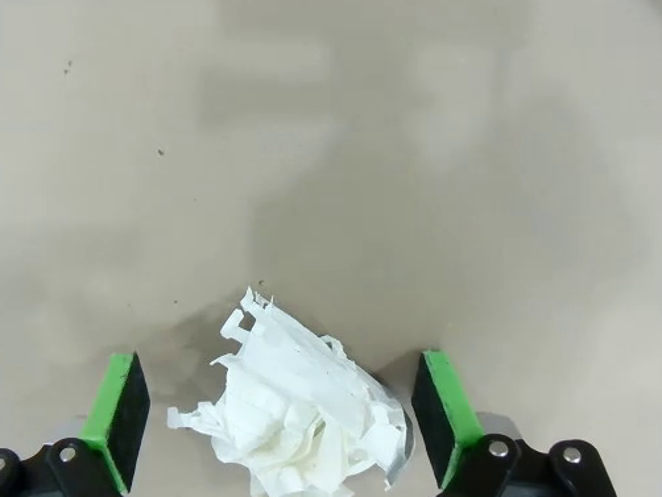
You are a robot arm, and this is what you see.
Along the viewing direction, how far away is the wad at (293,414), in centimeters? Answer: It's about 12.3 centimeters away.
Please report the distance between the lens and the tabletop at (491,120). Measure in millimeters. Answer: I'd say 116 millimeters.
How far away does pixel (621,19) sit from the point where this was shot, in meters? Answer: 0.103 meters.
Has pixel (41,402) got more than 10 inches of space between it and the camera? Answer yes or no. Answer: No.
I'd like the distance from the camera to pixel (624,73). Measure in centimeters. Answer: That's 10.9 centimeters.
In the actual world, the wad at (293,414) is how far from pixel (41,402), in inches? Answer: 4.2 inches
